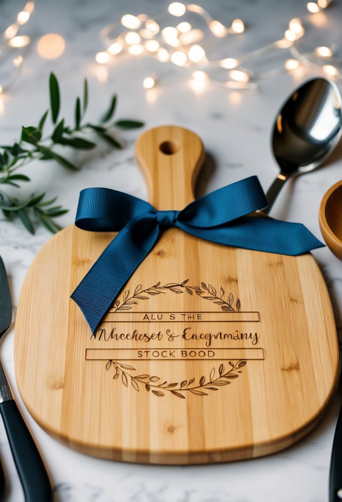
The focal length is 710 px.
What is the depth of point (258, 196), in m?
0.50
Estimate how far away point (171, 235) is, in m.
0.51
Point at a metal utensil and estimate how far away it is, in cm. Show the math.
Location: (305, 131)
Edge pixels: (267, 213), (329, 80)
Apparent size = √((329 - 267)² + (213 - 80)²) = 147 px
True size ≈ 11.5 cm
Depth = focal length × true size / apparent size = 710 × 11.5 / 147 = 55.5 cm
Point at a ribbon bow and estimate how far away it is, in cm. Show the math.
Location: (189, 220)
Edge pixels: (77, 286), (302, 224)
Apparent size = √((302 - 77)² + (286 - 224)²) = 233 px
True size ≈ 16.2 cm
Depth = focal length × true size / apparent size = 710 × 16.2 / 233 = 49.4 cm
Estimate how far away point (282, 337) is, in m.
0.46
